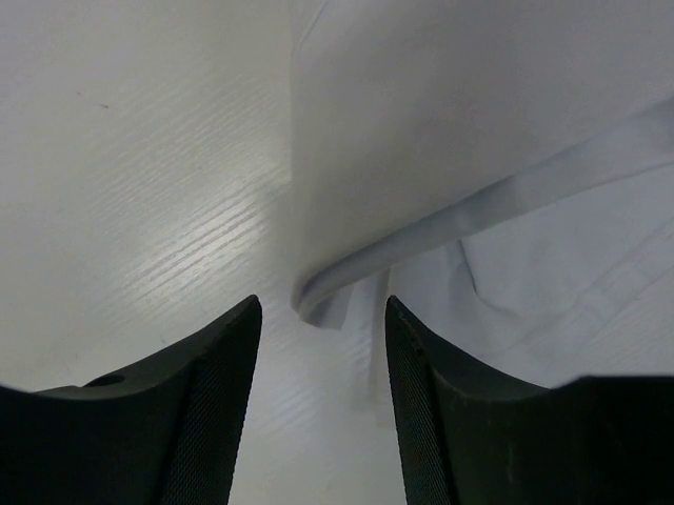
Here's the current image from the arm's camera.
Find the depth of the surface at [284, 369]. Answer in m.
0.225 m

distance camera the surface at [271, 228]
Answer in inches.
8.2 in

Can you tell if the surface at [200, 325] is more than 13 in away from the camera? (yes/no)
no

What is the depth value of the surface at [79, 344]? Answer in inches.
8.5 in

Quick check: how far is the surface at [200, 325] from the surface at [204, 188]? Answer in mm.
72 mm

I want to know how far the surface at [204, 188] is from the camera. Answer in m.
0.203 m

